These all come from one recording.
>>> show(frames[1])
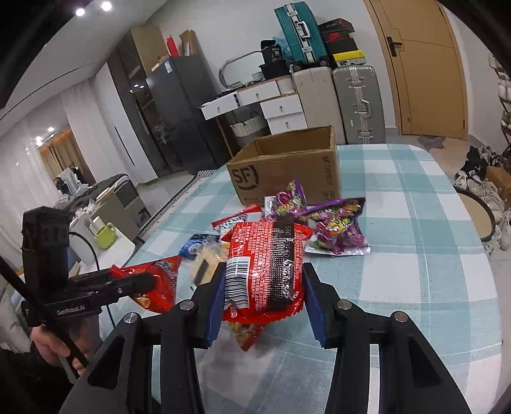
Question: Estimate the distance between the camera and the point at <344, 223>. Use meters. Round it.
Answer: 0.26 meters.

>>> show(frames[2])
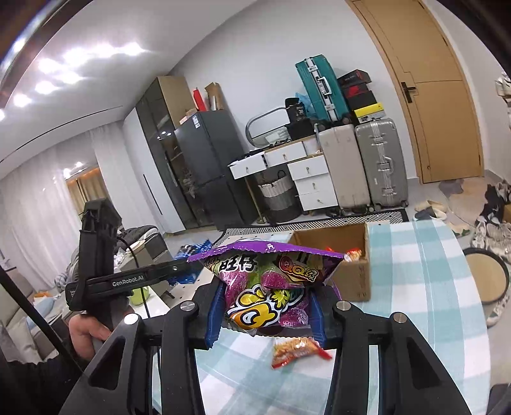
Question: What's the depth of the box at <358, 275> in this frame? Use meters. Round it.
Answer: 0.38 meters.

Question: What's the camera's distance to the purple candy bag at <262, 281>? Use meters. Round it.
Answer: 0.10 meters.

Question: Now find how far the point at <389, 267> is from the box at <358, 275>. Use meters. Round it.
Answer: 0.15 meters.

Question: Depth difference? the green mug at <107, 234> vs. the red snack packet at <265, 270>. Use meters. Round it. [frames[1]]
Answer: 0.76 meters.

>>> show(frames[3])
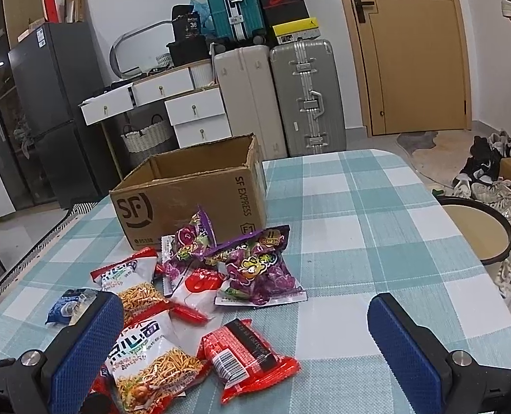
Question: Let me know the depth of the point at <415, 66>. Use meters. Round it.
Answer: 2.37 meters.

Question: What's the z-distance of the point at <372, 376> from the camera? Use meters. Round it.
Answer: 0.22 meters.

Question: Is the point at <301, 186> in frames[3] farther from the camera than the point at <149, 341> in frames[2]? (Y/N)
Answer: Y.

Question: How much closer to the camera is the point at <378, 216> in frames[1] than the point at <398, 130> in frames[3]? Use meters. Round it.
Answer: 2.35 meters.

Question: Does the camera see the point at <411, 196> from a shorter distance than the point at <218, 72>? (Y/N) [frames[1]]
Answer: Y.

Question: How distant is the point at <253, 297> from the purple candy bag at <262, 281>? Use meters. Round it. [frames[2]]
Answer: 0.01 meters.

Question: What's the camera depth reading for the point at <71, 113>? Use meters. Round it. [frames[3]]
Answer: 2.06 meters.

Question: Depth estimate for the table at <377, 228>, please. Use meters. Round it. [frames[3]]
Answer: 0.42 meters.

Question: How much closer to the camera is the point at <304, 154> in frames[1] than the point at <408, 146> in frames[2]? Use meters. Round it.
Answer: 1.40 meters.

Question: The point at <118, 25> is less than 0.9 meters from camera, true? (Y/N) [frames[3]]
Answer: N.

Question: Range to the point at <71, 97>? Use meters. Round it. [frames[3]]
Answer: 2.03 meters.

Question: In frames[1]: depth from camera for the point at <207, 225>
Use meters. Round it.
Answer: 0.48 meters.

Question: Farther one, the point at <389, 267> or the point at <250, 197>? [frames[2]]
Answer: The point at <250, 197>.

